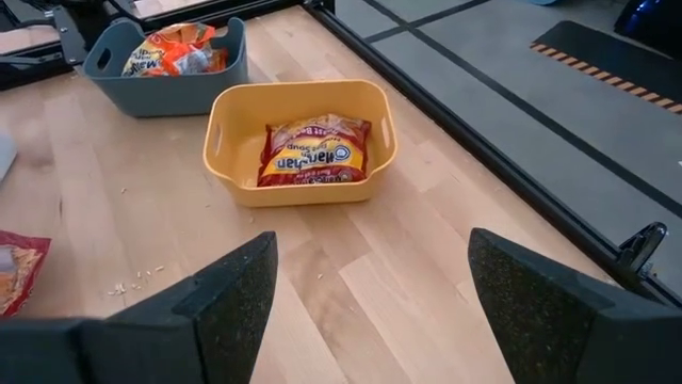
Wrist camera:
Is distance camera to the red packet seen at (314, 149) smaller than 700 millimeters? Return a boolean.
true
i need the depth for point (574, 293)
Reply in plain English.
Along the camera's viewing axis, point (574, 293) is 63 millimeters out.
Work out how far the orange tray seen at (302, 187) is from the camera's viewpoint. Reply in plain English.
From the viewpoint of this photo, the orange tray seen at (302, 187) is 369 millimeters away.
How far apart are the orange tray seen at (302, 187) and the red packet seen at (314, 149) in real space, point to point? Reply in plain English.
Measured point to point, the orange tray seen at (302, 187) and the red packet seen at (314, 149) are 55 millimeters apart.
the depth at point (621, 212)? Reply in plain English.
The camera's distance to point (621, 212) comes out to 1476 millimeters.
